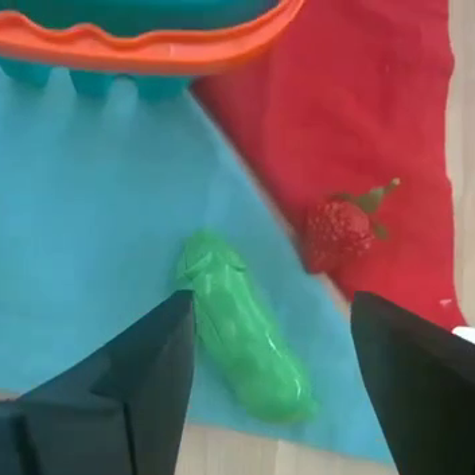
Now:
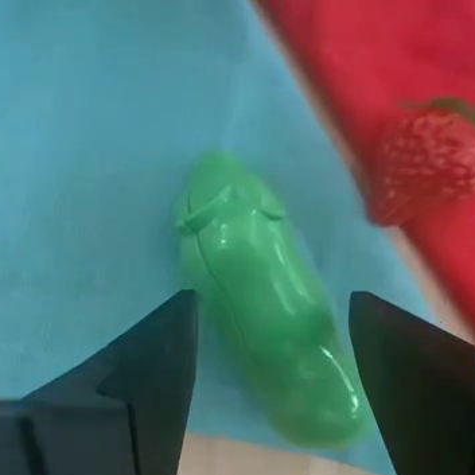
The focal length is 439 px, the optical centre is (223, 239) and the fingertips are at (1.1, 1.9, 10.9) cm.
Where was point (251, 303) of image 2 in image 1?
[229, 327]
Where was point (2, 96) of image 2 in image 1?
[66, 197]
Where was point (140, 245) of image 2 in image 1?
[155, 293]
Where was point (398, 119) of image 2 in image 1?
[315, 205]
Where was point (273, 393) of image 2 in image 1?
[246, 387]
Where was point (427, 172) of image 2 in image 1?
[334, 238]
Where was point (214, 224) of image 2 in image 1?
[202, 274]
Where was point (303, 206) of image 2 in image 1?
[261, 263]
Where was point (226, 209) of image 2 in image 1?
[209, 265]
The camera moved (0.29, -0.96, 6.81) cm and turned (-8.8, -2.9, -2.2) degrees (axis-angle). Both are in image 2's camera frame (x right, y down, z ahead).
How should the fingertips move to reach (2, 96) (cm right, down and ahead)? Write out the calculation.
Match in image 1: (66, 197)
Lens distortion: small
With the camera's turn undone = (66, 197) rotated by (8.8, 2.9, 2.2) degrees = (90, 123)
Shift in x = 90 − 2 = 88 px
Pixels from centre = 90 − 223 = -133 px
Depth = (focal length × move right − pixels from centre × move ahead) ÷ shift = (439 × 0.29 − (-133) × 6.81) ÷ 88 = (127.31 − (-905.73)) ÷ 88 = 1033.04 ÷ 88 = 11.7 cm
Right of the camera = (x − centre x) × depth ÷ focal length = (2 − 223) × 11.7 ÷ 439 = -5.9 cm
Down from the camera = (y − centre y) × depth ÷ focal length = (96 − 239) × 11.7 ÷ 439 = -3.8 cm
From the fingertips = (right, down, depth) − fingertips = (-5.9, -3.8, 11.7) − (1.1, 1.9, 10.9) = (-7.0, -5.7, 0.8) cm
Would closing now pinch that exact spot? no
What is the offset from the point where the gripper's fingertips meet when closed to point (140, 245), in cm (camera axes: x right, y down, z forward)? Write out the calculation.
Match in image 1: (155, 293)
Lens distortion: small
With the camera's turn undone = (155, 293) rotated by (8.8, 2.9, 2.2) degrees = (177, 223)
Shift in x = 177 − 140 = 37 px
Pixels from centre = 177 − 223 = -46 px
Depth = (focal length × move right − pixels from centre × move ahead) ÷ shift = (439 × 0.29 − (-46) × 6.81) ÷ 37 = (127.31 − (-313.26)) ÷ 37 = 440.57 ÷ 37 = 11.9 cm
Right of the camera = (x − centre x) × depth ÷ focal length = (140 − 223) × 11.9 ÷ 439 = -2.2 cm
Down from the camera = (y − centre y) × depth ÷ focal length = (245 − 239) × 11.9 ÷ 439 = 0.2 cm
From the fingertips = (right, down, depth) − fingertips = (-2.2, 0.2, 11.9) − (1.1, 1.9, 10.9) = (-3.3, -1.7, 1.0) cm
Would closing now pinch that exact spot? no
